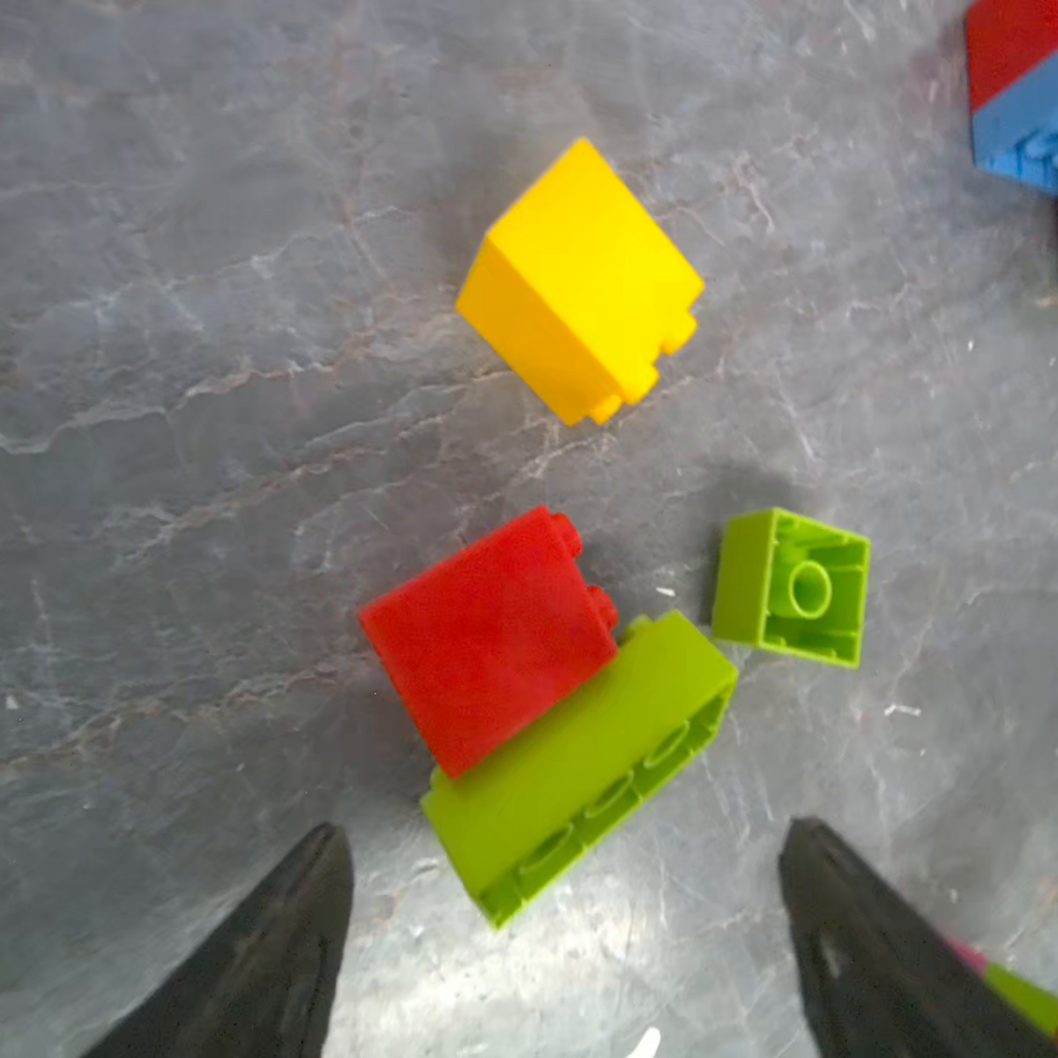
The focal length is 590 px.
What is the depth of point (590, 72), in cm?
16.0
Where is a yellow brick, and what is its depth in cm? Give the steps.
Pixel: (583, 288)
Edges: (508, 211), (653, 363)
Size in the image = √((653 − 508)² + (363 − 211)²) = 210 px
Physical size ≈ 4.0 cm
Distance = focal length × physical size / size in the image = 590 × 4.0 / 210 = 11.2 cm
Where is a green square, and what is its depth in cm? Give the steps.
Pixel: (794, 567)
Edges: (718, 568), (865, 599)
Size in the image = √((865 − 718)² + (599 − 568)²) = 150 px
Physical size ≈ 3.7 cm
Distance = focal length × physical size / size in the image = 590 × 3.7 / 150 = 14.6 cm
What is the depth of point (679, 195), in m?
0.168
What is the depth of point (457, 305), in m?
0.140
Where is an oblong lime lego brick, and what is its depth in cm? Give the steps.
Pixel: (565, 780)
Edges: (451, 862), (707, 639)
Size in the image = √((707 − 451)² + (862 − 639)²) = 340 px
Physical size ≈ 6.3 cm
Distance = focal length × physical size / size in the image = 590 × 6.3 / 340 = 10.9 cm
